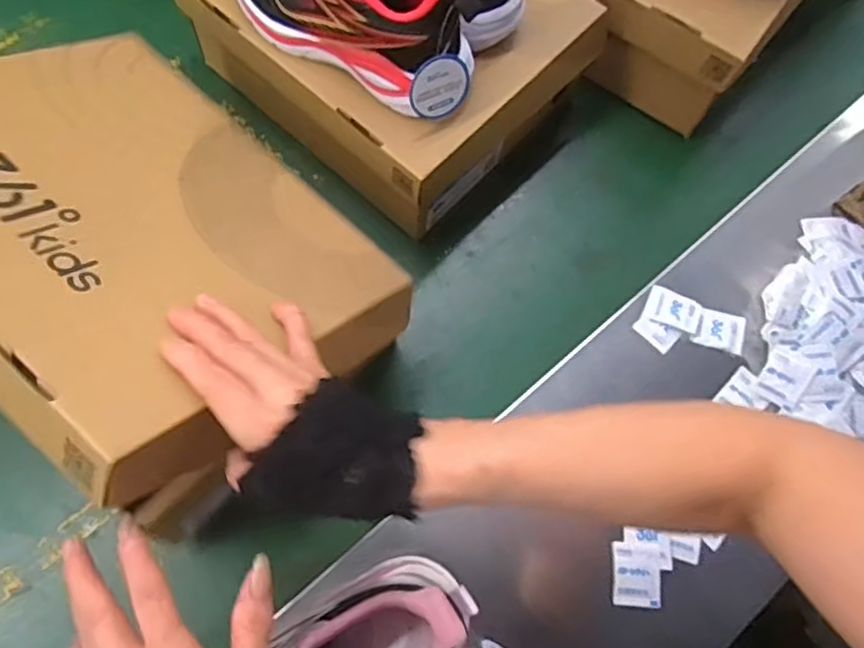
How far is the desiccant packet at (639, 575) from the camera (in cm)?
50.0
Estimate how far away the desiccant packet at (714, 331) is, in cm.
57.0
